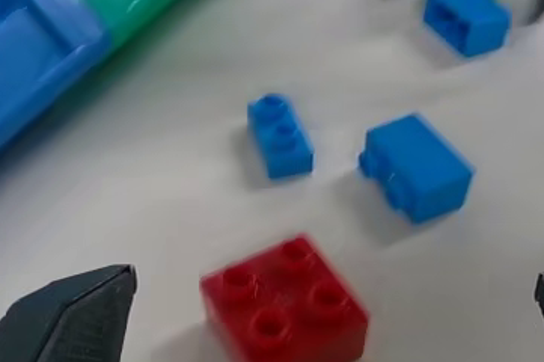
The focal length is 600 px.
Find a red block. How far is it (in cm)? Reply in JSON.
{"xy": [282, 314], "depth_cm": 14.0}
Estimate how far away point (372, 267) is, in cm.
17.4
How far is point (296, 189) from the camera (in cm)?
19.8
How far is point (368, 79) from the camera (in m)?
0.233
